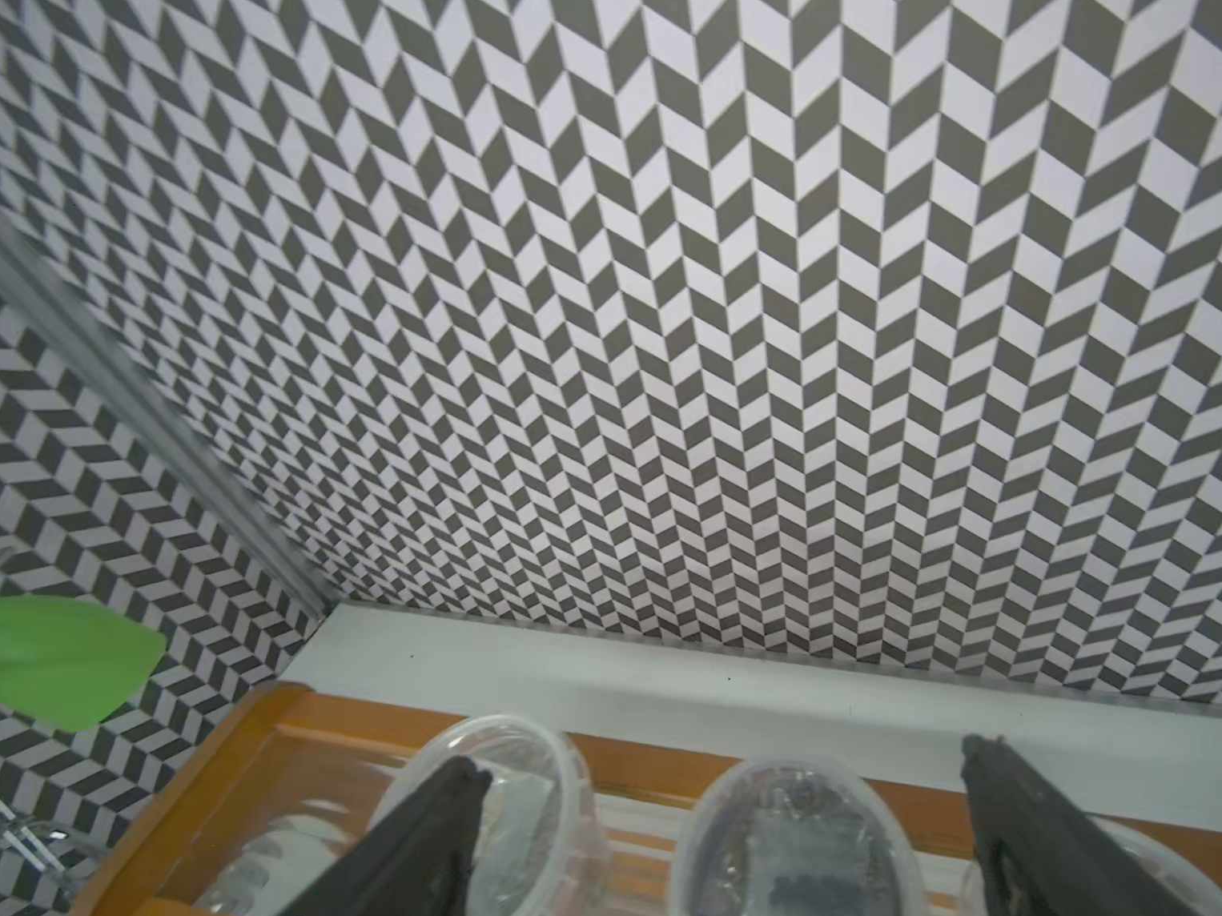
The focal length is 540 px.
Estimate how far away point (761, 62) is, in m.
0.272
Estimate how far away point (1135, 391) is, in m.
0.328
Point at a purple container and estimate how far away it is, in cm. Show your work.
Location: (791, 842)
Edges: (678, 839), (908, 839)
Apparent span = 908 - 678 = 230 px
Physical span ≈ 6.4 cm
Distance = focal length · physical span / apparent span = 540 · 6.4 / 230 = 15.0 cm
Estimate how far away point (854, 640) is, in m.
0.539
